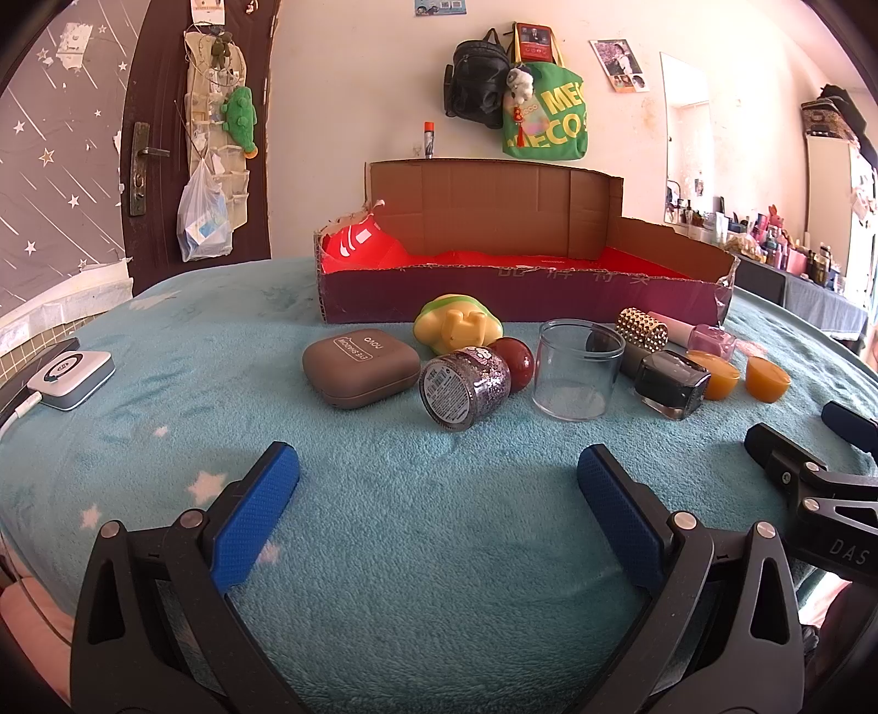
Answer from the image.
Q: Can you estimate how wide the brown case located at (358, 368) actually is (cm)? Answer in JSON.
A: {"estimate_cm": 4.9}
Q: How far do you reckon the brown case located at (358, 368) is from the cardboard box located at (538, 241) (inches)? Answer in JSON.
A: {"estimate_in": 15.7}
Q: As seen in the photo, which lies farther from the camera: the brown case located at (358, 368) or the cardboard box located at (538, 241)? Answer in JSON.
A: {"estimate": "cardboard box"}
